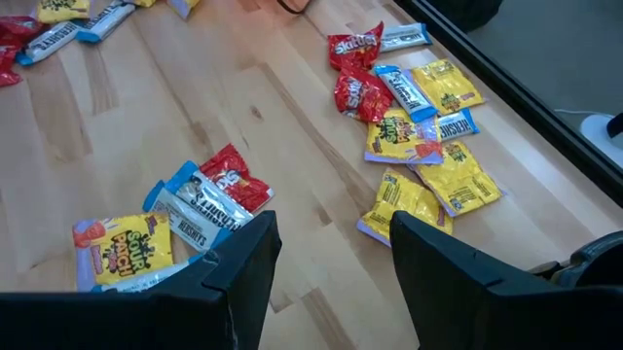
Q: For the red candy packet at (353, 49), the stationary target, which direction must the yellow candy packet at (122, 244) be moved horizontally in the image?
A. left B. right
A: B
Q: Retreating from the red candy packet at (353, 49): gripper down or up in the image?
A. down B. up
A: A
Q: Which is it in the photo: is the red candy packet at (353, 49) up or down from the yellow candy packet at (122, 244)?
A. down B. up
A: B
